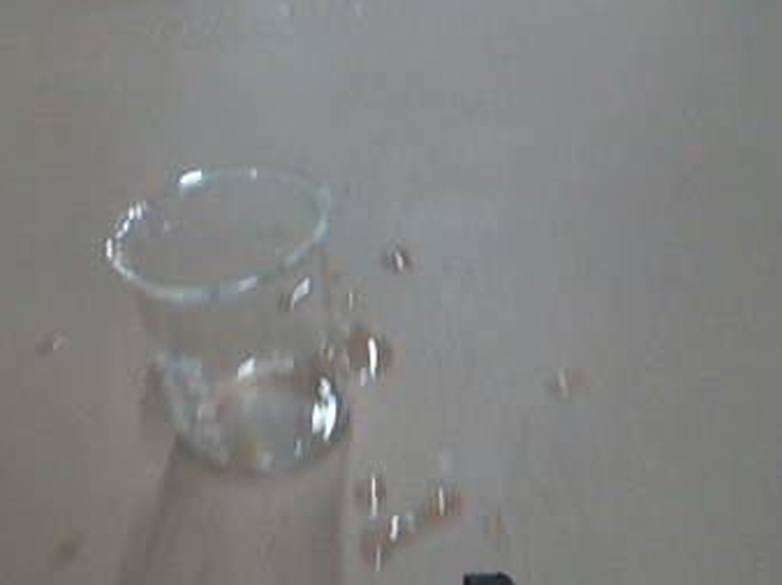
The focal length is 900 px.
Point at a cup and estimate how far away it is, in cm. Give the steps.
Location: (218, 255)
Edge pixels: (147, 327), (334, 314)
Span in the image = sqrt((334 - 147)^2 + (327 - 314)^2) = 187 px
Actual span: about 5.8 cm
Distance = focal length * actual span / span in the image = 900 * 5.8 / 187 = 27.9 cm
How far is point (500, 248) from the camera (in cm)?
27.6
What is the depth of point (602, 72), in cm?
34.8
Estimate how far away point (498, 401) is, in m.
0.229
